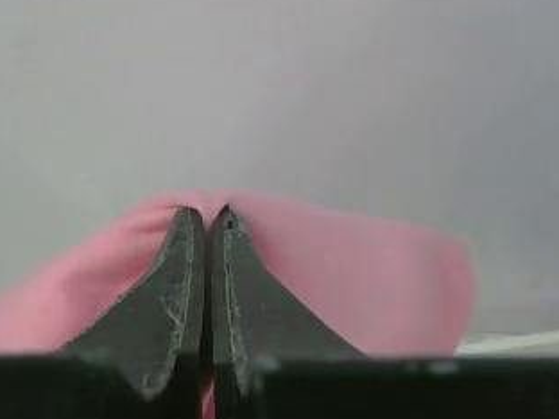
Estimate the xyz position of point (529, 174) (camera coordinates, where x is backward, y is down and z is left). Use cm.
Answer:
(-51.8, -2.6, -17.8)

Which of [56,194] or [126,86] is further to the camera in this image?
[56,194]

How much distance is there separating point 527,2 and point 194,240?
0.351 m

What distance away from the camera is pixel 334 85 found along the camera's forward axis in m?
0.468

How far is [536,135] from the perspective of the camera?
0.488m

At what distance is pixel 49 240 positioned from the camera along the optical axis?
0.628 meters

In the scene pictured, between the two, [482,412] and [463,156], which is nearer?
[482,412]

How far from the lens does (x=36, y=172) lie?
55.9cm

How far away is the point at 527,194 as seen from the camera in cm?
53.3

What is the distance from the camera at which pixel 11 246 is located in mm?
637

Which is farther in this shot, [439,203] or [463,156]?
[439,203]

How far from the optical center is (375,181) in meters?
0.536

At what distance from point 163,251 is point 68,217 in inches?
19.94

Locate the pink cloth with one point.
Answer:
[368,274]

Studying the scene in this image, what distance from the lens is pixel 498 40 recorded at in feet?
1.415

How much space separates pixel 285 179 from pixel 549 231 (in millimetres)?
209

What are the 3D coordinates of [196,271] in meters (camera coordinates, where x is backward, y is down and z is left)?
(-0.110, 0.009, 0.013)

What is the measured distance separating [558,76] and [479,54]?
5.2cm
